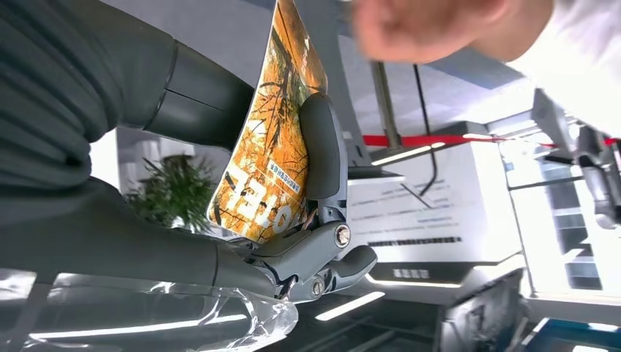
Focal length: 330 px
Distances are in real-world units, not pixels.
Between the point at x=611, y=191 and the point at x=318, y=39, the distance is 1.5 metres.
For the point at x=318, y=39 versus the point at x=611, y=191, the deeper object is the point at x=611, y=191.
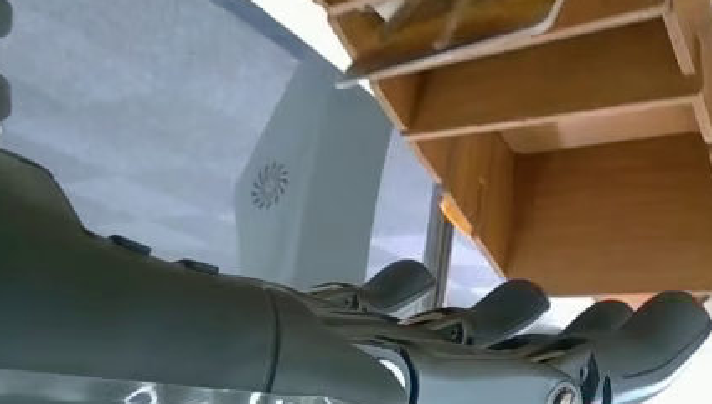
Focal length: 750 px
Between the point at x=292, y=267 and the point at x=476, y=19, the distance is 1.3 metres.
For the point at x=292, y=267 versus the point at x=476, y=19, the deeper object is the point at x=292, y=267.
